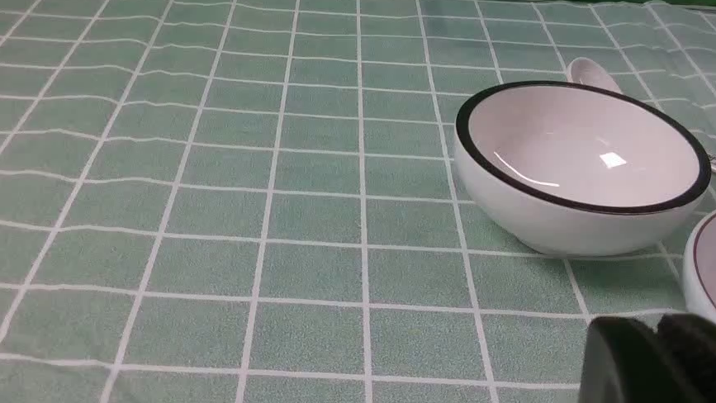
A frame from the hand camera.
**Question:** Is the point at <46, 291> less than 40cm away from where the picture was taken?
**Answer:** yes

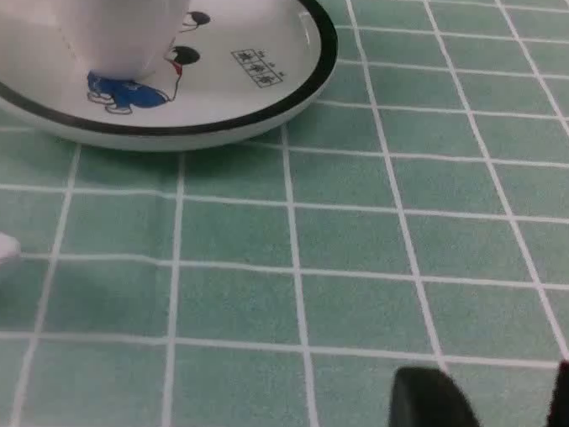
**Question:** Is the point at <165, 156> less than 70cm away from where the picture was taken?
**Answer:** yes

